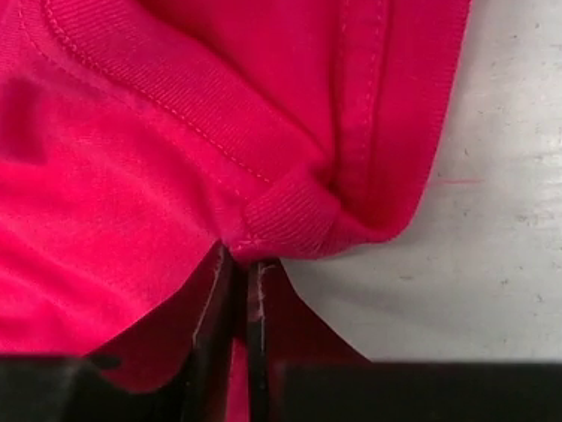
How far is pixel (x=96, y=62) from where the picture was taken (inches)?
Around 5.0 in.
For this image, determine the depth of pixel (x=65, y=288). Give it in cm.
Around 16.6 cm.
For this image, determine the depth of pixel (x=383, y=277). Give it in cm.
Around 14.0 cm.
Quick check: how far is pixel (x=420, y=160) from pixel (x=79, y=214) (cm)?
Around 8.9 cm.
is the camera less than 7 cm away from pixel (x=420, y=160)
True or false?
False.
